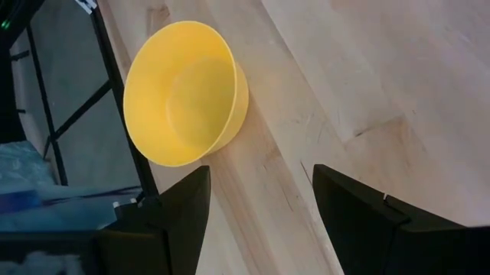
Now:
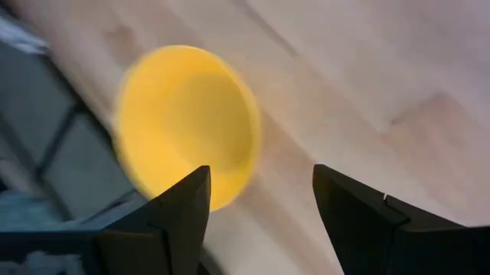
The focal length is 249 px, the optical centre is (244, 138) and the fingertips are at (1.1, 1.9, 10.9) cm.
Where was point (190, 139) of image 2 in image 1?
[185, 112]
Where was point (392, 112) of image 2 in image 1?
[358, 125]
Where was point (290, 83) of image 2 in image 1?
[280, 79]
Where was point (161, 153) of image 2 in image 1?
[156, 115]
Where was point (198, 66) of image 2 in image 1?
[209, 46]
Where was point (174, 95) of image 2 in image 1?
[183, 68]
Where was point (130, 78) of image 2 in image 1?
[149, 39]
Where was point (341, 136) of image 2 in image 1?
[309, 136]
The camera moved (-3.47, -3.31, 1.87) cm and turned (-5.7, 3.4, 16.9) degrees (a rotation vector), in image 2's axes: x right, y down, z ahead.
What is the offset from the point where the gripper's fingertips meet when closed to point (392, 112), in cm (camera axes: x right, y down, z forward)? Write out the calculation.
Same point in image 1: (358, 125)
Lens distortion: small
With the camera's turn undone = (358, 125) rotated by (5.7, -3.4, -16.9) degrees = (330, 71)
Parallax in x = 330 - 392 = -62 px
Pixels from centre = 330 - 244 = 86 px
Depth = (focal length * move right - pixels from centre * move ahead) / parallax = (249 * (-3.47) - 86 * 1.87) / (-62) = (-864.03 - 160.82) / (-62) = -1024.85 / (-62) = 16.5 cm
Right of the camera = (x - centre x) * depth / focal length = (392 - 244) * 16.5 / 249 = 9.8 cm
Down from the camera = (y - centre y) * depth / focal length = (112 - 138) * 16.5 / 249 = -1.7 cm
From the fingertips = (right, down, depth) - fingertips = (9.8, -1.7, 16.5) - (1.1, 1.9, 10.9) = (8.7, -3.6, 5.6) cm
Between the fingers? no
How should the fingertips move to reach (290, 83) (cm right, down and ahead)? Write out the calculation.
Same point in image 1: (280, 79)
Lens distortion: small
With the camera's turn undone = (280, 79) rotated by (5.7, -3.4, -16.9) degrees = (243, 47)
Parallax in x = 243 - 290 = -47 px
Pixels from centre = 243 - 244 = -1 px
Depth = (focal length * move right - pixels from centre * move ahead) / parallax = (249 * (-3.47) - (-1) * 1.87) / (-47) = (-864.03 - (-1.87)) / (-47) = -862.16 / (-47) = 18.3 cm
Right of the camera = (x - centre x) * depth / focal length = (290 - 244) * 18.3 / 249 = 3.4 cm
Down from the camera = (y - centre y) * depth / focal length = (83 - 138) * 18.3 / 249 = -4.0 cm
From the fingertips = (right, down, depth) - fingertips = (3.4, -4.0, 18.3) - (1.1, 1.9, 10.9) = (2.3, -5.9, 7.4) cm
Between the fingers? no
